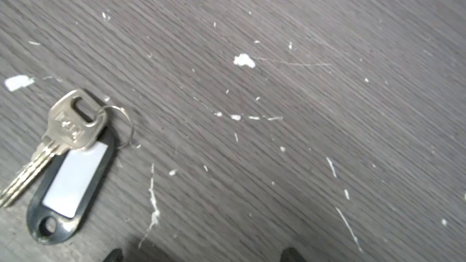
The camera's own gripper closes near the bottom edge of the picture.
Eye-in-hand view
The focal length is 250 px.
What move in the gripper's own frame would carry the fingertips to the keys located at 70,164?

2.3 in left, then 1.1 in up, then 0.8 in forward

